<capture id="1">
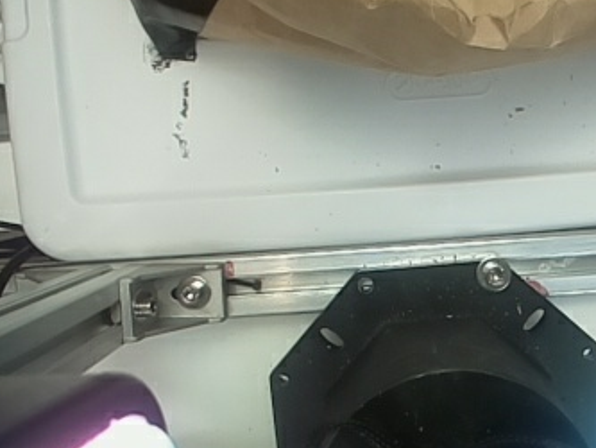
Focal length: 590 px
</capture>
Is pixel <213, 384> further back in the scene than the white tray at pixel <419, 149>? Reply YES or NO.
YES
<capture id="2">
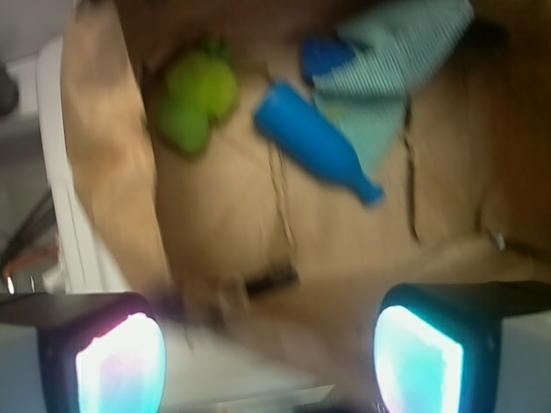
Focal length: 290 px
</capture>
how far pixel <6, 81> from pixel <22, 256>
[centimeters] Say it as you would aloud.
Thirteen centimetres
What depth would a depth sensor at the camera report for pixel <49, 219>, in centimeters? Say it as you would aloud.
Twenty-one centimetres
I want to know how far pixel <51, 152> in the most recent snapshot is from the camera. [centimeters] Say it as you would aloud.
Eighteen centimetres
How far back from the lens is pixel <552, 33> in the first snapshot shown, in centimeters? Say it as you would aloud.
Thirteen centimetres
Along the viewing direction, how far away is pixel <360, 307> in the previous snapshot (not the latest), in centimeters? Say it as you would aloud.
Twenty-six centimetres
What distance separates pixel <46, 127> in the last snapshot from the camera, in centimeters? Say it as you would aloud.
Eighteen centimetres
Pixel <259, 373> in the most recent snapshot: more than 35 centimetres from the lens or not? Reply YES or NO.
NO
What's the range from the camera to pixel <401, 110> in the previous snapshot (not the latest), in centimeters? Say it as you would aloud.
Twenty-six centimetres
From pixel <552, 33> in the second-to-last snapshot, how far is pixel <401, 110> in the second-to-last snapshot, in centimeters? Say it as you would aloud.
Twelve centimetres
